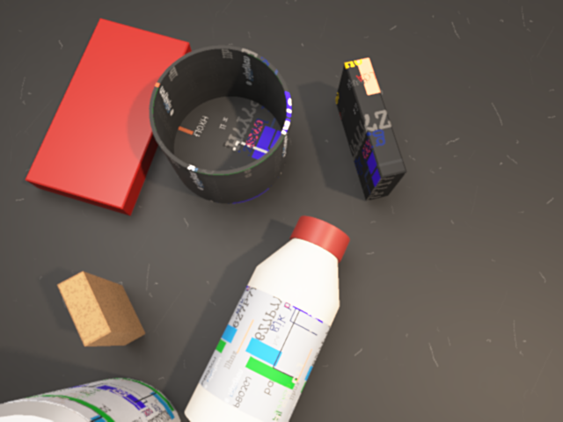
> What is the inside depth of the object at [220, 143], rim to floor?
approx. 2.0 inches
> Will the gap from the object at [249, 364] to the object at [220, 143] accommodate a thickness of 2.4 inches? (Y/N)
N
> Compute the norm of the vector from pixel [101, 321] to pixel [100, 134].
approx. 4.7 inches
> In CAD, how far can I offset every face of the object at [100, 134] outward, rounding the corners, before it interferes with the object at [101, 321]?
approx. 1.6 inches
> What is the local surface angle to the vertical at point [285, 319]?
approx. 86 deg
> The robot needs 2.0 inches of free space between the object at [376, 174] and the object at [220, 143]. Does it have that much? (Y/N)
N
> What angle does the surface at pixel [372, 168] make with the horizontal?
approx. 90 deg
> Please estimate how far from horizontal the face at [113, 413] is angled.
approx. 90 deg
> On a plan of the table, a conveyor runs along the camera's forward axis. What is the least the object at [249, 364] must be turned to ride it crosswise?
approx. 64 deg
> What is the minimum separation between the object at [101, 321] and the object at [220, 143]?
approx. 2.7 inches
